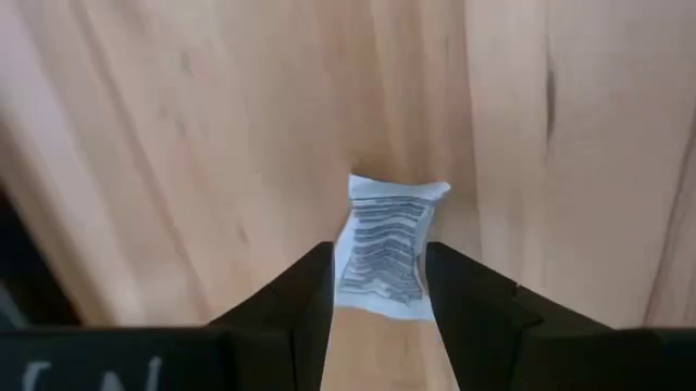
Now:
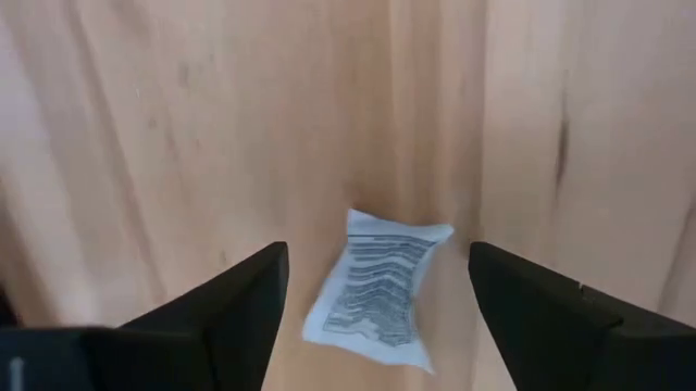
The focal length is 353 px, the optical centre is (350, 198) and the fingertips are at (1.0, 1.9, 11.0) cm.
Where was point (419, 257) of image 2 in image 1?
[420, 215]
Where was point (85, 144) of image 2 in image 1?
[108, 142]
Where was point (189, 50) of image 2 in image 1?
[188, 39]
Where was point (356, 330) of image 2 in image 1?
[369, 290]
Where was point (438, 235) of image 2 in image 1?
[436, 192]
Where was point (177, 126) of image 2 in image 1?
[186, 113]
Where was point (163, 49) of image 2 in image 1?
[165, 41]
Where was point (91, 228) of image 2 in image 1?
[128, 226]
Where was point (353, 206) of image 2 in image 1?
[353, 172]
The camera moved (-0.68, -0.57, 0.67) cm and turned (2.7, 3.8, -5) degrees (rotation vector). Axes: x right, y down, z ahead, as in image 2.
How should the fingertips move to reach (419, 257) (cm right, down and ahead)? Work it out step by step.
Match in image 1: (420, 215)
Lens distortion: small
Without the rotation = (420, 215) rotated by (-2.7, -3.8, 5) degrees = (394, 236)
Disparity in x = 394 − 419 = -25 px
Pixels from centre = 394 − 350 = 44 px
Depth = (focal length × move right − pixels from centre × move ahead) ÷ disparity = (353 × (-0.68) − 44 × 0.67) ÷ (-25) = (-240.04 − 29.48) ÷ (-25) = -269.52 ÷ (-25) = 10.8 cm
Right of the camera = (x − centre x) × depth ÷ focal length = (419 − 350) × 10.8 ÷ 353 = 2.1 cm
Down from the camera = (y − centre y) × depth ÷ focal length = (257 − 198) × 10.8 ÷ 353 = 1.8 cm
From the fingertips = (right, down, depth) − fingertips = (2.1, 1.8, 10.8) − (1.0, 1.9, 11.0) = (1.1, -0.1, -0.2) cm
Between the fingers? yes
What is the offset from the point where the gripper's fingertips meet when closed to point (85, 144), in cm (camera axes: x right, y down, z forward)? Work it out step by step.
Match in image 1: (108, 142)
Lens distortion: small, but the point shifts too little to triangulate reliably
Estimated depth ≈ 10.9 cm
Right of the camera = (x − centre x) × depth ÷ focal length = (85 − 350) × 10.9 ÷ 353 = -8.2 cm
Down from the camera = (y − centre y) × depth ÷ focal length = (144 − 198) × 10.9 ÷ 353 = -1.7 cm
From the fingertips = (right, down, depth) − fingertips = (-8.2, -1.7, 10.9) − (1.0, 1.9, 11.0) = (-9.2, -3.6, -0.1) cm
Between the fingers? no
